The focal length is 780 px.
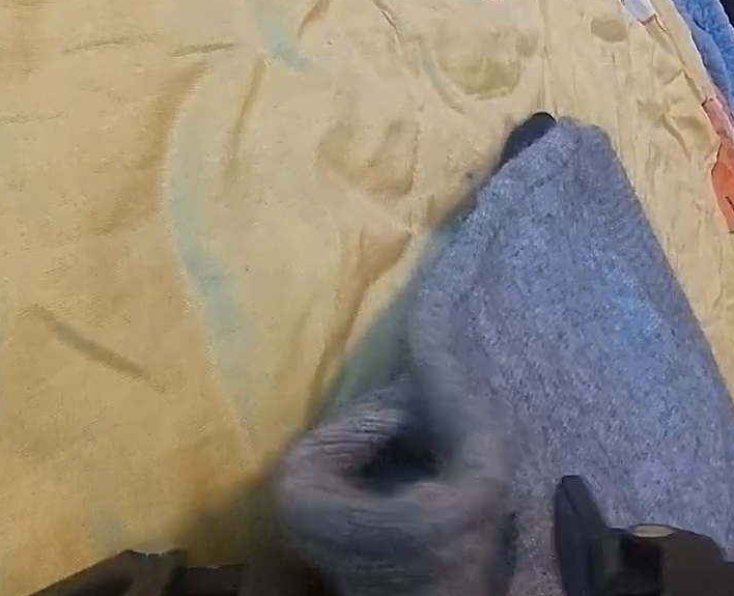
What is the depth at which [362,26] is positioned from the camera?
0.211 m

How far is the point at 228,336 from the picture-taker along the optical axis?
14.3 cm

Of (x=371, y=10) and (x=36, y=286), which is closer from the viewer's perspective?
(x=36, y=286)

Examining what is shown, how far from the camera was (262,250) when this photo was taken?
15.6cm

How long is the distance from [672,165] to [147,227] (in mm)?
381

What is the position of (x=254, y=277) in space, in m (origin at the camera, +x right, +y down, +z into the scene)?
(-0.022, -0.004, 0.152)

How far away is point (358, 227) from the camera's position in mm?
182

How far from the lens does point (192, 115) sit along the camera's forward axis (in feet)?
0.500

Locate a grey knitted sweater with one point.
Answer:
[568, 325]

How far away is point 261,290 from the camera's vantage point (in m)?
0.153

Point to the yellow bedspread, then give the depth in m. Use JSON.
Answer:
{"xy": [83, 141], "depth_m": 0.131}

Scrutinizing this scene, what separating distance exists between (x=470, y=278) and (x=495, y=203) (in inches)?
1.25

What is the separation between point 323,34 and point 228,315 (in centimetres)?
9.0

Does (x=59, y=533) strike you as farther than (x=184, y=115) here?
No

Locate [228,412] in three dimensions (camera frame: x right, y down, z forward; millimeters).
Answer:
(-25, 20, 137)

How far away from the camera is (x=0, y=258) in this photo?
0.112 meters

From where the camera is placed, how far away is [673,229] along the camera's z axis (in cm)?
40.2

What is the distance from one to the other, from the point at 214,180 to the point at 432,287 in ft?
0.187

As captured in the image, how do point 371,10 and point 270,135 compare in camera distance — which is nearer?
point 270,135
